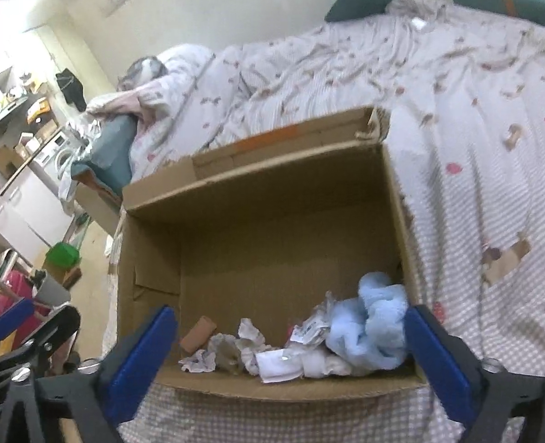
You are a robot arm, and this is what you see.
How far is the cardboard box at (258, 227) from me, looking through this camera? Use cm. 34.2 cm.
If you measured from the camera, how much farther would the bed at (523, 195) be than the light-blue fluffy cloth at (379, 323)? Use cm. 7.0 cm.
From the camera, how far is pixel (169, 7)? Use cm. 121.4 cm.
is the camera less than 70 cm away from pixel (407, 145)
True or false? True.
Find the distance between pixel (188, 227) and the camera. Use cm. 34.6 cm.
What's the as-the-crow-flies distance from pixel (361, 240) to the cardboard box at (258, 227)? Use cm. 12.5 cm.
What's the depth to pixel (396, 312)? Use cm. 16.5 cm.
